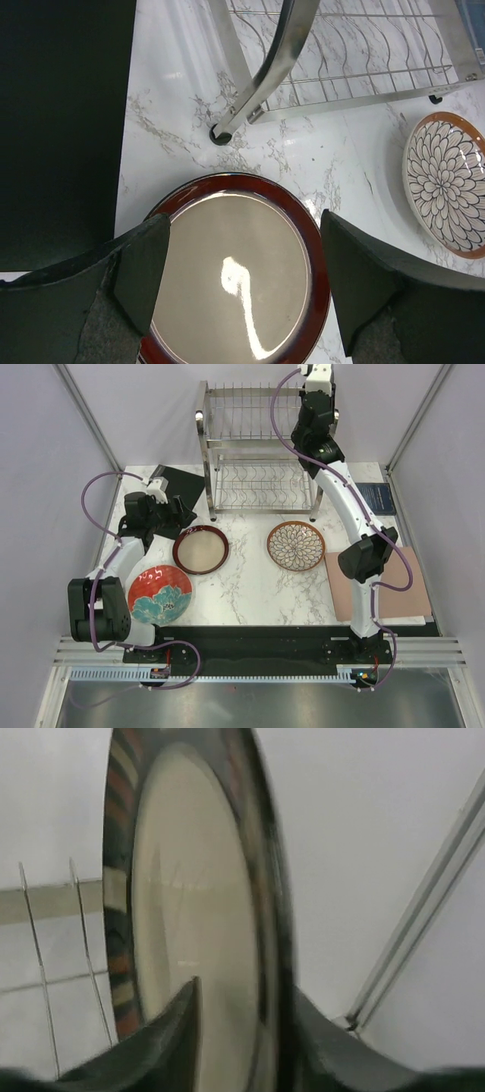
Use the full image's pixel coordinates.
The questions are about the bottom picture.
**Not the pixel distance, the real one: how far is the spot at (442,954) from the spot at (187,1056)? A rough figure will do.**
548 mm

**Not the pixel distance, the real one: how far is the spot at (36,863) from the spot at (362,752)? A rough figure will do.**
277 mm

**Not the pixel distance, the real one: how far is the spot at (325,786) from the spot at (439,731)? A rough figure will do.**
119 mm

